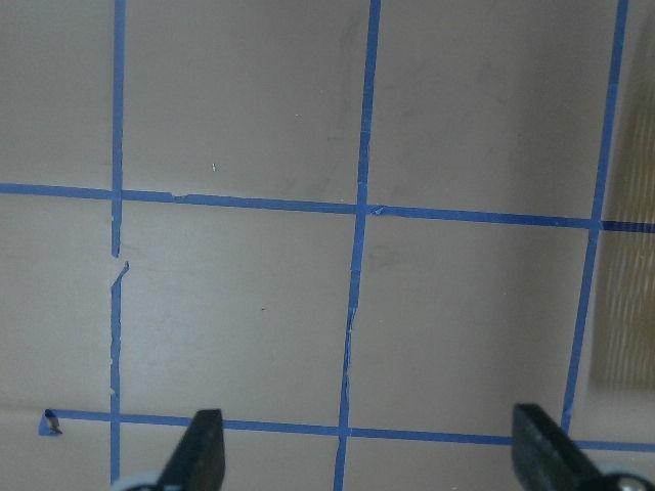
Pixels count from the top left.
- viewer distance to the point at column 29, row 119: 0.464 m
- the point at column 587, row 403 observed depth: 0.507 m
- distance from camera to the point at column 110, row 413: 0.508 m
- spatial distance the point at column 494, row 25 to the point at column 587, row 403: 0.401 m
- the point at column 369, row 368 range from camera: 0.502 m
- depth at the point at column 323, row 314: 0.493 m
